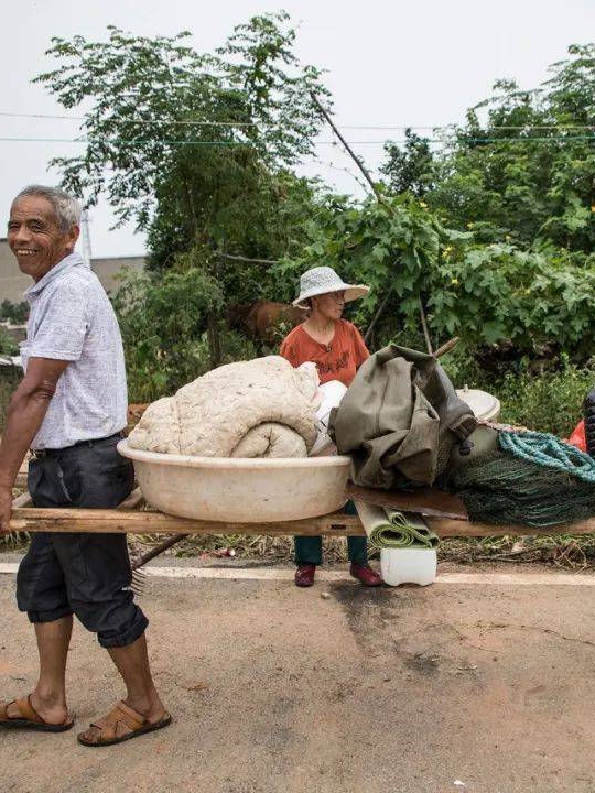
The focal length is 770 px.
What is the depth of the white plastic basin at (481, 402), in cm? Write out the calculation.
Opposite edges: (465, 387), (493, 421)
True span ≈ 16.4 cm
Span in pixels = √((493 − 465)² + (421 − 387)²) = 44 px
Depth = focal length × true span ÷ span in pixels = 770 × 16.4 ÷ 44 = 287.0 cm
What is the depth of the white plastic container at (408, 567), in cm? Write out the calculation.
Opposite edges: (379, 566), (437, 566)
True span ≈ 16.6 cm
Span in pixels = 437 − 379 = 58 px
Depth = focal length × true span ÷ span in pixels = 770 × 16.6 ÷ 58 = 220.4 cm
